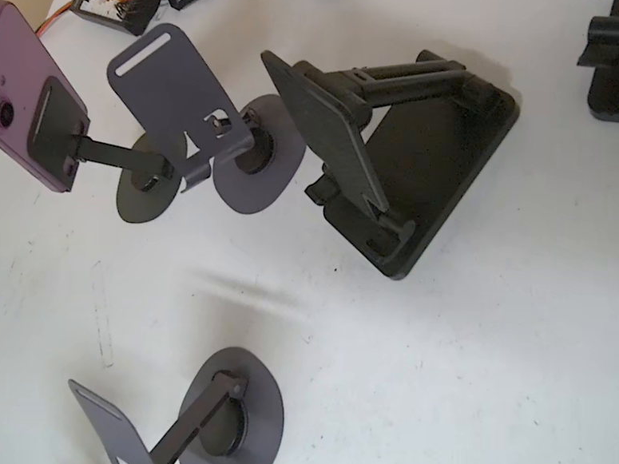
The estimated distance from the purple phone located at (20,94) to the empty black phone stand located at (397,150) is 9.4 inches.
The scene depth at the round-based grey stand located at (141,186) is 17.9 inches.
The empty black phone stand located at (397,150) lies at roughly 12.4 inches from the camera.
Seen from the camera, of the purple phone located at (20,94) and the spot at pixel (118,436) the further one is the purple phone located at (20,94).
Of the spot at pixel (585,267) and the spot at pixel (459,163), the one in front from the camera's view is the spot at pixel (585,267).
